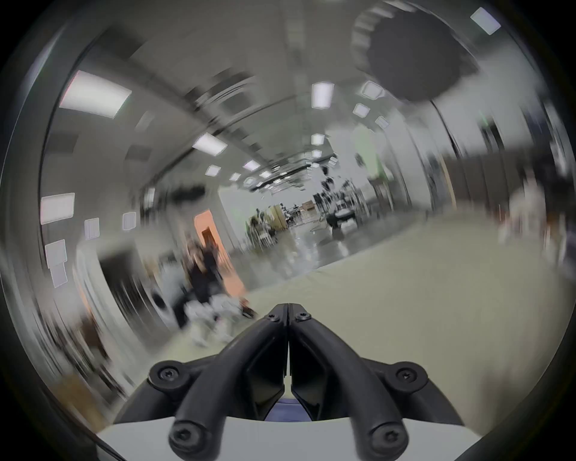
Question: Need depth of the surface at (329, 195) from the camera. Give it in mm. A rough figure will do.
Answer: 4077 millimeters

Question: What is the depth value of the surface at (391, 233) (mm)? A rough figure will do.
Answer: 2177 millimeters

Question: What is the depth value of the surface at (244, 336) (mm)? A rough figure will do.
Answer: 69 millimeters

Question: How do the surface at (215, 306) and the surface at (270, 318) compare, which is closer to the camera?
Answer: The surface at (270, 318)

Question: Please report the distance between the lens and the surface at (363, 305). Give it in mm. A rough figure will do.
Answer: 509 millimeters

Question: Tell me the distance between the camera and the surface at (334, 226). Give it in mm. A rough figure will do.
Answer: 4007 millimeters

